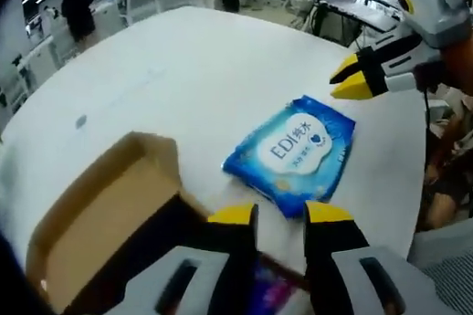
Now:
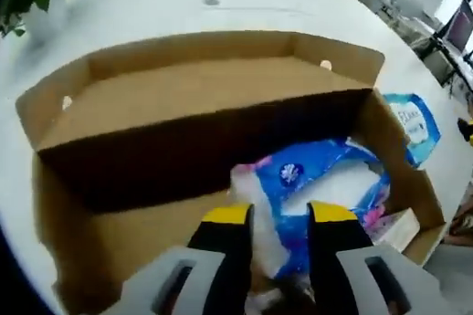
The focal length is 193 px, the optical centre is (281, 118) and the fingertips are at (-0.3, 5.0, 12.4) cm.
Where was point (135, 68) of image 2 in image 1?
[58, 234]
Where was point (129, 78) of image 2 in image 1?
[60, 244]
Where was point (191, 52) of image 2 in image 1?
[76, 204]
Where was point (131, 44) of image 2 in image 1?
[46, 216]
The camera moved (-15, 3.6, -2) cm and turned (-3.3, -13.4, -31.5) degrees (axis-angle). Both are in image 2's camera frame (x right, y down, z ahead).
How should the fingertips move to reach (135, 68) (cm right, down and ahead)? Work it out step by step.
Same point in image 1: (58, 234)
Lens distortion: noticeable, but triangulation still works here
With the camera's turn undone = (58, 234) rotated by (3.3, 13.4, 31.5) degrees = (126, 105)
Disparity in y = 105 - 68 = 37 px
Pixels from centre = 105 - 118 = -13 px
Depth = (focal length * move down - pixels from centre * move ahead) / disparity = (193 * 3.6 - (-13) * (-2)) / 37 = (694.8 - 26) / 37 = 668.8 / 37 = 18.1 cm
Right of the camera ≈ -17.8 cm
Down from the camera ≈ -6.2 cm
Offset = (right, down, depth) - fingertips = (-17.8, -6.2, 18.1) - (-0.3, 5.0, 12.4) = (-17.5, -11.2, 5.7) cm
Between the fingers? no
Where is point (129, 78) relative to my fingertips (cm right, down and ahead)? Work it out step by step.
Same point in image 1: (60, 244)
Lens distortion: too large to triangulate
Depth by eye ≈ 16.6 cm
Right of the camera ≈ -17.3 cm
Down from the camera ≈ -4.6 cm
Offset = (right, down, depth) - fingertips = (-17.3, -4.6, 16.6) - (-0.3, 5.0, 12.4) = (-17.0, -9.6, 4.2) cm
Between the fingers? no
